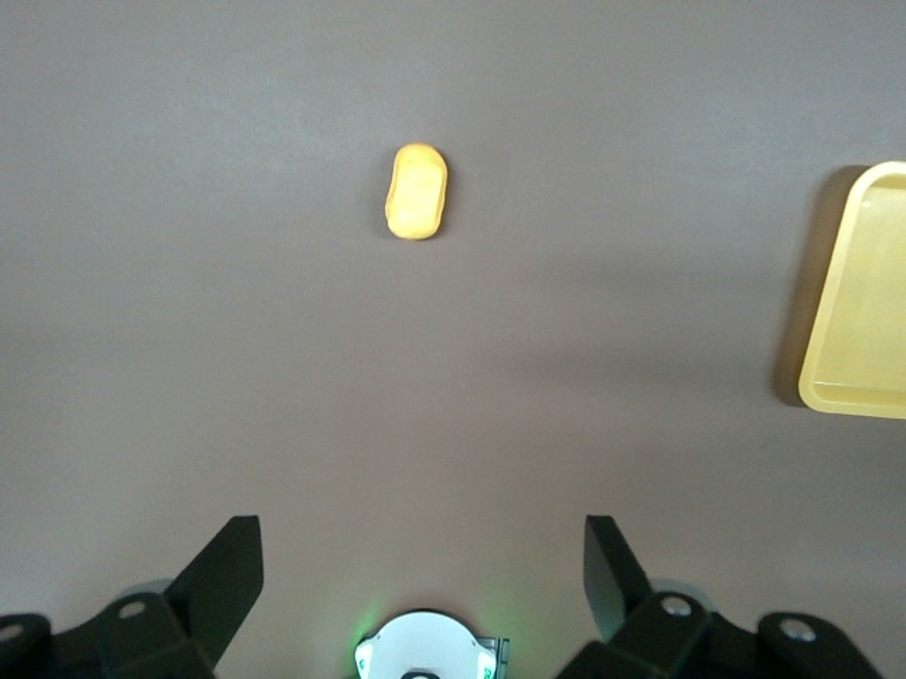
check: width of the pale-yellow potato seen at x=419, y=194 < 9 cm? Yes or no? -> Yes
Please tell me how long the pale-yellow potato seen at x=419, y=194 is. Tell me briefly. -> Measured along its longest side, the pale-yellow potato seen at x=419, y=194 is about 9.4 cm.
